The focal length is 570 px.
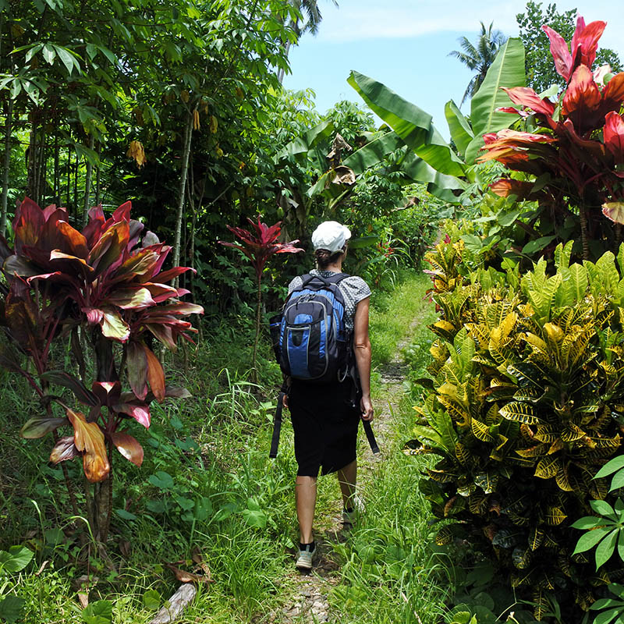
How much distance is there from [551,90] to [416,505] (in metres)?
2.53

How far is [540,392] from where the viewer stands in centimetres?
218

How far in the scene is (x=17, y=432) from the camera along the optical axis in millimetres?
3590

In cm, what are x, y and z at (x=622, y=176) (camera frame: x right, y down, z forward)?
(140, -61, 257)

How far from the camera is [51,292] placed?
264 centimetres

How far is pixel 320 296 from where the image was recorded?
3.09 m

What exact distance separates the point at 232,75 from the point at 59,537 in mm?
3961

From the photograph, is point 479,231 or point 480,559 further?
point 479,231

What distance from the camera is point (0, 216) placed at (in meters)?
4.02

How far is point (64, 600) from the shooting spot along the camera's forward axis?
8.21ft

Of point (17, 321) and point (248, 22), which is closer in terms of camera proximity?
point (17, 321)

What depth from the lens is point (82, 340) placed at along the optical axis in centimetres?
459

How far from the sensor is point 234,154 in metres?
6.07

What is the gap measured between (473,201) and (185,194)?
2.93m

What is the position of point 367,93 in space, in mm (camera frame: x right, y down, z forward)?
(700, -2745, 7141)

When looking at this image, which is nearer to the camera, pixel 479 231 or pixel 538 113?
pixel 538 113

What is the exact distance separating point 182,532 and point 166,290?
139 centimetres

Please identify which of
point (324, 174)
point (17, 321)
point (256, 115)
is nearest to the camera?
point (17, 321)

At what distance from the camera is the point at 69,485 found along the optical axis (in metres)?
2.72

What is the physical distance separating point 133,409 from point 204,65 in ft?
11.7

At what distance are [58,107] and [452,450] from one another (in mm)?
3652

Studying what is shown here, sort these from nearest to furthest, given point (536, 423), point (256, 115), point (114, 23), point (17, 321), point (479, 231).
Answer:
point (536, 423), point (17, 321), point (114, 23), point (479, 231), point (256, 115)

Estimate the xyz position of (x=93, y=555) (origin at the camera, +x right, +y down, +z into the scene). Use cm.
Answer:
(-105, 117, 274)
